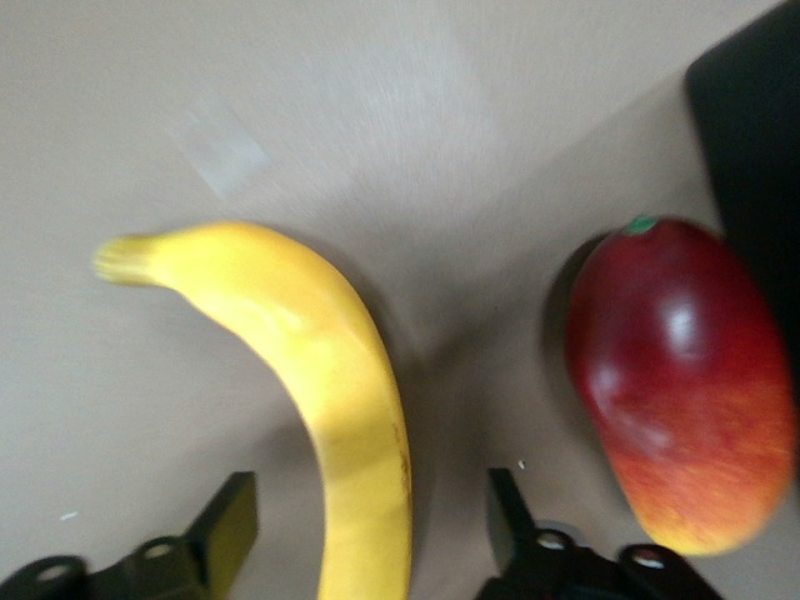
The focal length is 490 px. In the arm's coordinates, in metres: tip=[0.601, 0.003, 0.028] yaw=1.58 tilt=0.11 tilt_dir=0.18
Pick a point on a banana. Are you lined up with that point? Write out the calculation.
Banana: pixel (336, 374)
Where the gripper would land: (373, 482)
Offset right in the picture ≈ -0.011 m
Offset up in the picture ≈ 0.039 m
Picture right, in the arm's axes = (cos(yaw), sin(yaw)) = (cos(1.58), sin(1.58)) = (-0.009, 1.000)
Picture up, in the arm's axes = (-sin(yaw), cos(yaw)) = (-1.000, -0.009)
Move = offset right · picture right + offset up · picture up = -0.011 · (-0.009, 1.000) + 0.039 · (-1.000, -0.009) = (-0.039, -0.011) m
Goal = tip + move = (0.601, 0.003) + (-0.039, -0.011) = (0.562, -0.008) m
Length of the move = √((-0.039)² + (-0.011)²) = 0.041 m
Lined up (within 0.02 m)? 0.041 ≥ 0.02, so no
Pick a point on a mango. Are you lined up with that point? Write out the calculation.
Mango: pixel (683, 386)
Where the gripper would land: (373, 482)
Offset right in the picture ≈ 0.092 m
Offset up in the picture ≈ 0.040 m
Picture right, in the arm's axes = (cos(yaw), sin(yaw)) = (cos(1.58), sin(1.58)) = (-0.009, 1.000)
Picture up, in the arm's axes = (-sin(yaw), cos(yaw)) = (-1.000, -0.009)
Move = offset right · picture right + offset up · picture up = 0.092 · (-0.009, 1.000) + 0.040 · (-1.000, -0.009) = (-0.041, 0.092) m
Goal = tip + move = (0.601, 0.003) + (-0.041, 0.092) = (0.560, 0.095) m
Length of the move = √((-0.041)² + 0.092²) = 0.101 m
Lined up (within 0.02 m)? 0.101 ≥ 0.02, so no
